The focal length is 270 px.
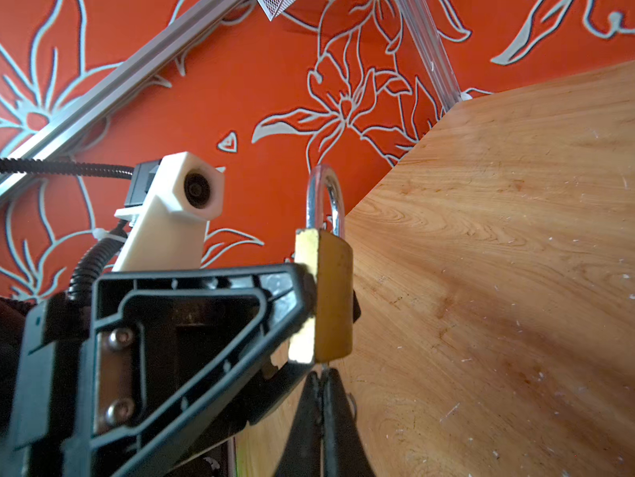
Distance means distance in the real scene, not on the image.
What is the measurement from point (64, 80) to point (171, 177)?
468mm

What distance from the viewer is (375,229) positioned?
474mm

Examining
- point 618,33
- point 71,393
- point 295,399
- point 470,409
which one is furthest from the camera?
point 618,33

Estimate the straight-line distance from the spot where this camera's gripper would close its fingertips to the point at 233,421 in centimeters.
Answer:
6.4

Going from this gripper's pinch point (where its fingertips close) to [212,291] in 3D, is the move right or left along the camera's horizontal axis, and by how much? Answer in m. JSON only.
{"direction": "left", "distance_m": 0.036}

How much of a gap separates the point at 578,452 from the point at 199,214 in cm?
26.4

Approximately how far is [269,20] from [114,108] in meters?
0.301

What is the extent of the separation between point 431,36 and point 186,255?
0.691m

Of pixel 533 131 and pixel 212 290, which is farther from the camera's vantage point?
pixel 533 131

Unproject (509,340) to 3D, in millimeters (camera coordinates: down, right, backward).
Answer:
(80, 163, -225)

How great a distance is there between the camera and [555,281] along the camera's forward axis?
0.232 m

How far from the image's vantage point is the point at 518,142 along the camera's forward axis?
38.6 centimetres

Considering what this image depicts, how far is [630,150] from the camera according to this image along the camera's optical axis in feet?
0.878

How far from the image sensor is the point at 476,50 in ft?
1.767

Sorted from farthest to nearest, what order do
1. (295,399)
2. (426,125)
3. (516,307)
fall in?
(426,125) → (295,399) → (516,307)

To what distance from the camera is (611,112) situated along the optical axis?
1.028 feet

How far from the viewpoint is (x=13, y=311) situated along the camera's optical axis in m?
0.149

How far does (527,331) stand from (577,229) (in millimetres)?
112

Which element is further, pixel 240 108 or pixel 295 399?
pixel 240 108

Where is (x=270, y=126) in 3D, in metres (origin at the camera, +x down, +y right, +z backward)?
(-0.215, -0.095, -0.542)

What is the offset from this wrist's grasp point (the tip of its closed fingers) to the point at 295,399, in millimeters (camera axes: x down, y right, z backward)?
(133, -27, -232)

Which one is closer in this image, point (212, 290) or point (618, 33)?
point (212, 290)

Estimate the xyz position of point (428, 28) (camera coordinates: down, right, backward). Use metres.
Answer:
(-0.438, 0.248, -0.574)

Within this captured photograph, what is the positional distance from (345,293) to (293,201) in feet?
1.668

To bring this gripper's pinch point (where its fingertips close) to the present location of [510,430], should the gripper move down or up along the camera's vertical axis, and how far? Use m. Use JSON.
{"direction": "down", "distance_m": 0.078}

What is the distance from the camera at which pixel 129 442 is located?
0.081m

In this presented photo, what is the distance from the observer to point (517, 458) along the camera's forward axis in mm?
177
